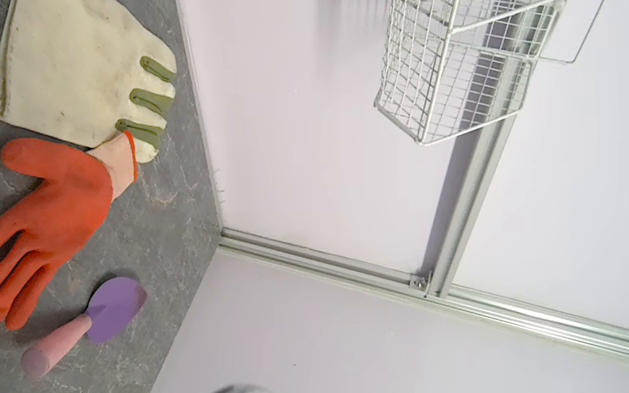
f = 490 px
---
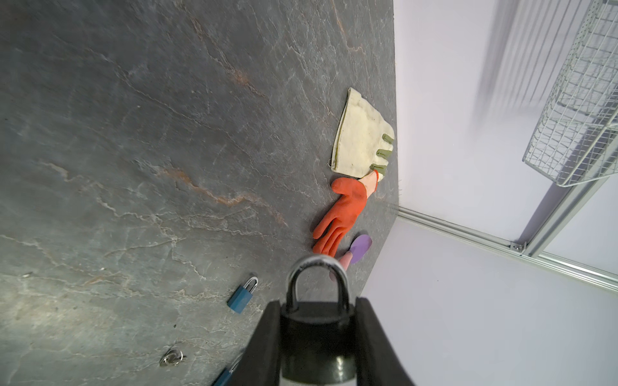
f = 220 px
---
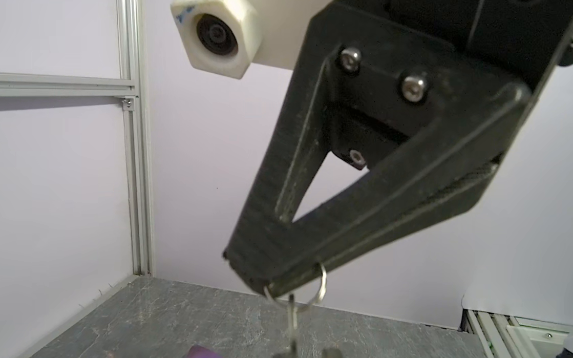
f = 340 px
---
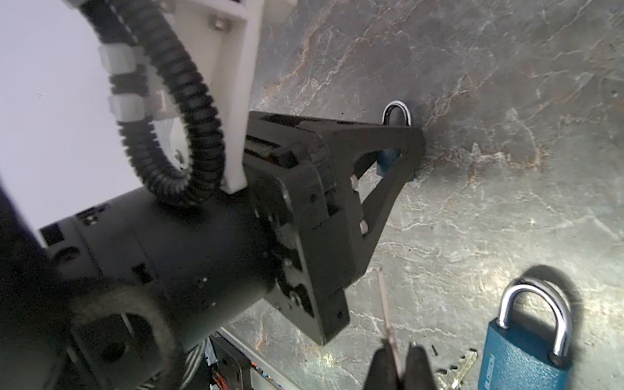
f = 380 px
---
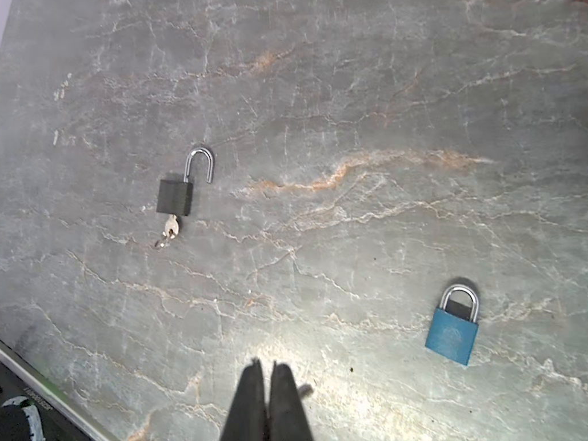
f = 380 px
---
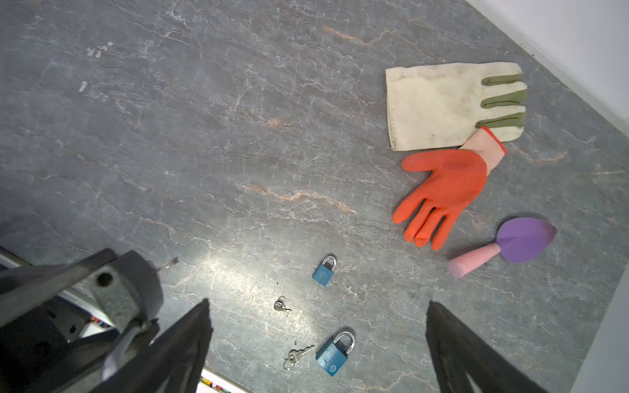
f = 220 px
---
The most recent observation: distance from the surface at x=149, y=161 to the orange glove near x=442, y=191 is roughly 0.451 meters
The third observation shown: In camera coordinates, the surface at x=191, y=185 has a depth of 0.778 meters.
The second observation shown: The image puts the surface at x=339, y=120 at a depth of 0.355 meters.
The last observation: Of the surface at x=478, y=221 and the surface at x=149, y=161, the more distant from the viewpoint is the surface at x=478, y=221.
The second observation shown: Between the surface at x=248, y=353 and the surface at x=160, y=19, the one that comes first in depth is the surface at x=248, y=353.
